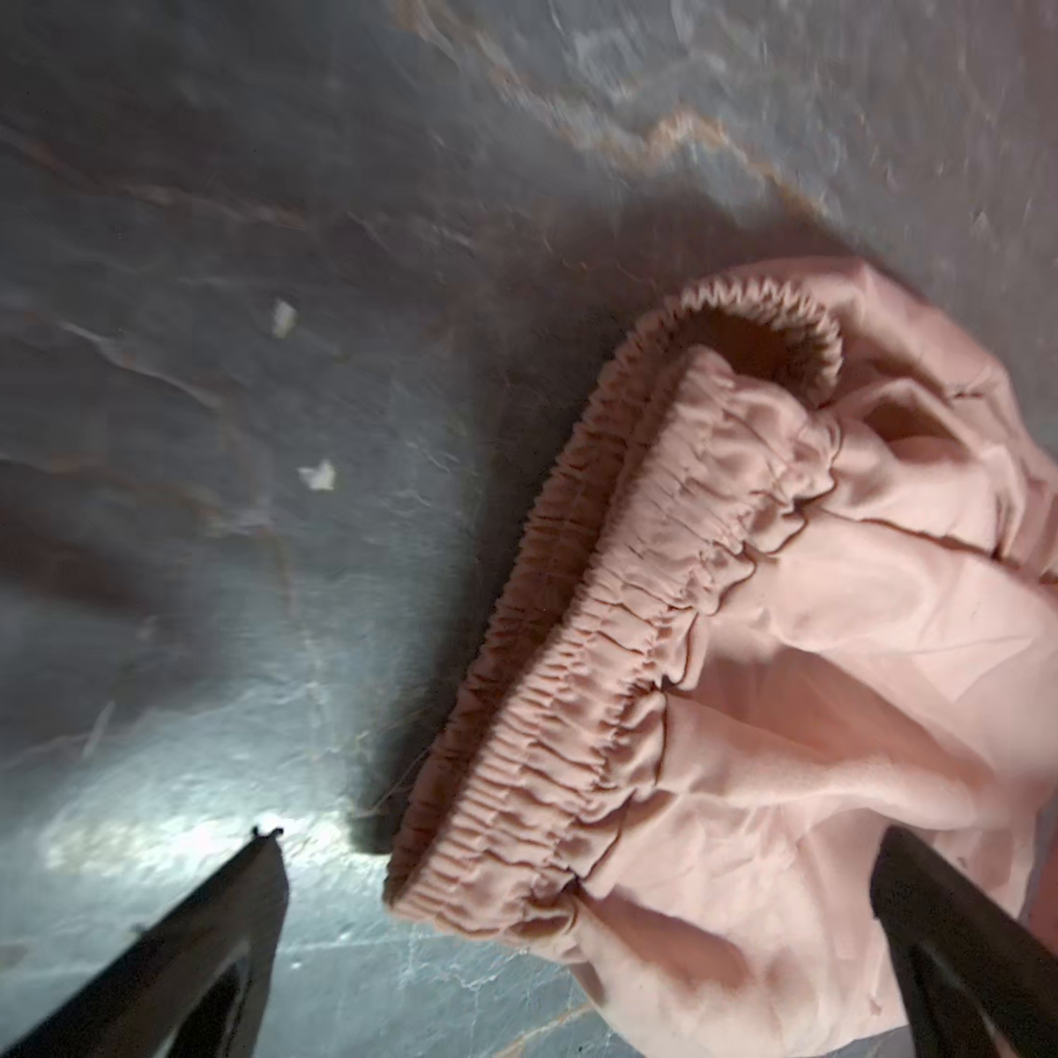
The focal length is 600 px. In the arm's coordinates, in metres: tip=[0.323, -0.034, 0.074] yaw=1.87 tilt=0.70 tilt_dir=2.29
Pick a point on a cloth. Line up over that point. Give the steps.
Cloth: pixel (819, 575)
Spot straight below the gripper: (407, 703)
Gap right in the picture ~ 0.082 m
Gap up in the picture ~ 0.029 m
Picture right, in the arm's axes = (cos(yaw), sin(yaw)) = (cos(1.87), sin(1.87)) = (-0.295, 0.956)
Picture up, in the arm's axes = (-sin(yaw), cos(yaw)) = (-0.956, -0.295)
Move = gap right * picture right + gap up * picture up = 0.082 * (-0.295, 0.956) + 0.029 * (-0.956, -0.295) = (-0.052, 0.070) m
Target = tip + move = (0.323, -0.034) + (-0.052, 0.070) = (0.271, 0.036) m
Length of the move = sqrt((-0.052)**2 + 0.070**2) = 0.087 m
Lined up before moving (within 0.02 m)? 0.087 >= 0.02, so no
